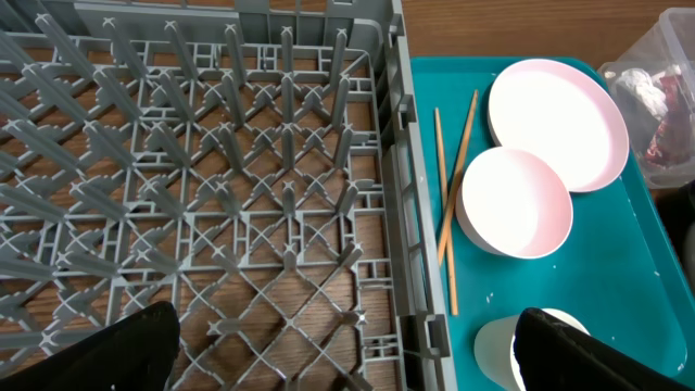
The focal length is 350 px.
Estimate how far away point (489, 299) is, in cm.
36.7
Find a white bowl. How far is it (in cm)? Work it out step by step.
Position in the image: (513, 197)
Endpoints: (506, 254), (525, 151)
Span in the image = √((525 − 506)² + (254 − 151)²) = 105 px
Actual span ≈ 11.3 cm
Depth = focal length × actual span ÷ span in the image = 350 × 11.3 ÷ 105 = 37.7 cm
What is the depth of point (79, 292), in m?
0.292
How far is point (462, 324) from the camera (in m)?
0.355
